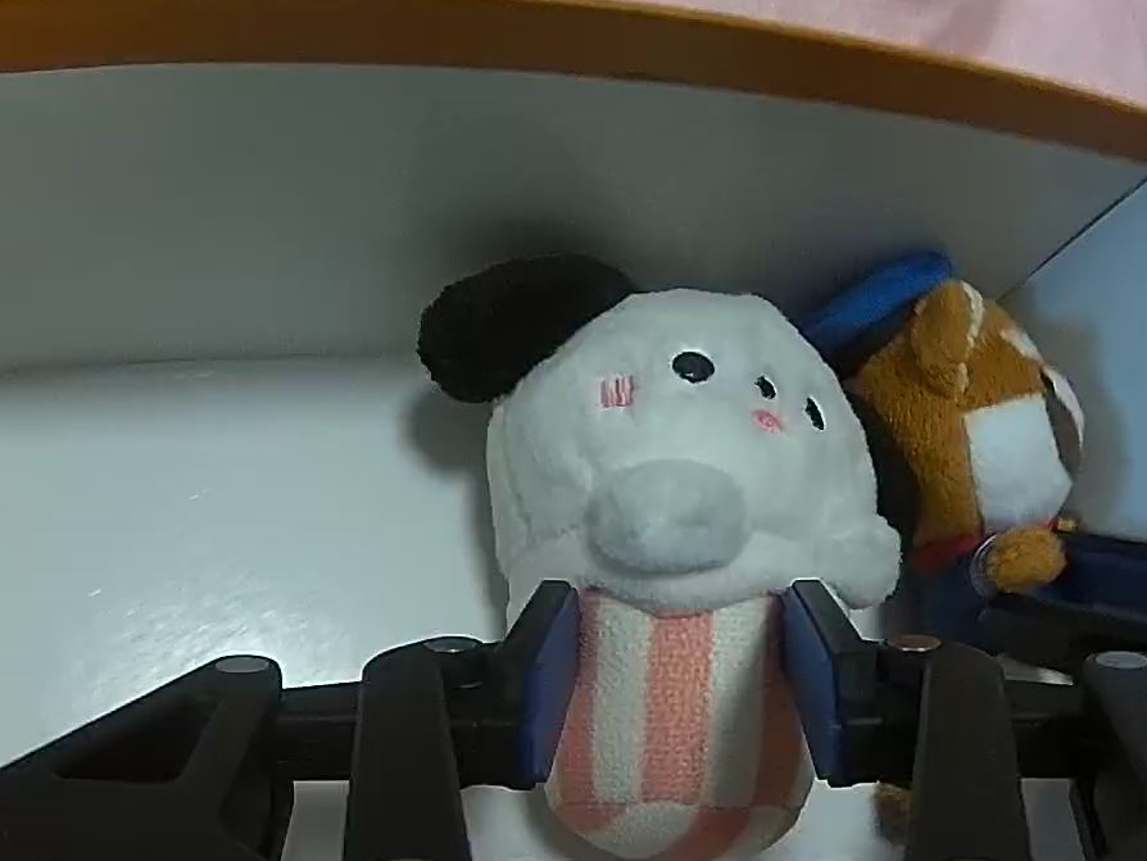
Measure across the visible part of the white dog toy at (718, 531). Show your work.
True span ≈ 6.8 cm
Opposite edges: (509, 592), (874, 487)
Span in the image = √((874 - 509)² + (592 - 487)²) = 380 px
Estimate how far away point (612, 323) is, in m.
0.18
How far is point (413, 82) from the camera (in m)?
0.14
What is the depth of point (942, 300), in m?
0.21
